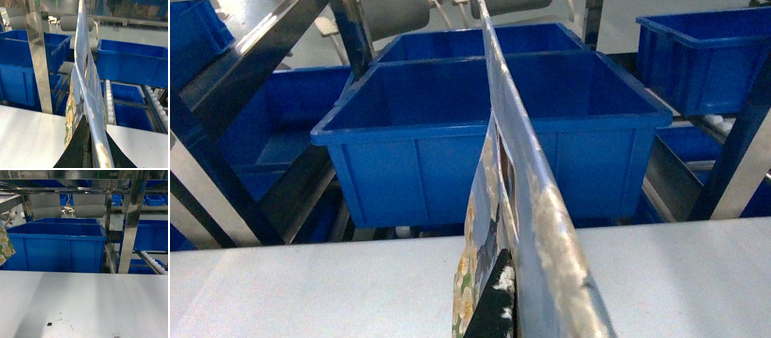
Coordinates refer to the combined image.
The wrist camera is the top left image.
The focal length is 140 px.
nearer to lens (the spot at pixel (40, 91) / the spot at pixel (108, 99)) = spot at pixel (40, 91)
the spot at pixel (111, 131) camera distance (centimetres) = 42.4
the spot at pixel (43, 24) / the spot at pixel (111, 131) distance (centimetres) = 34.1
the spot at pixel (159, 56) z distance from camera (centimetres) = 96.8
the spot at pixel (43, 24) depth from viewpoint (centimetres) = 27.7
the spot at pixel (101, 130) camera depth (centimetres) = 7.8
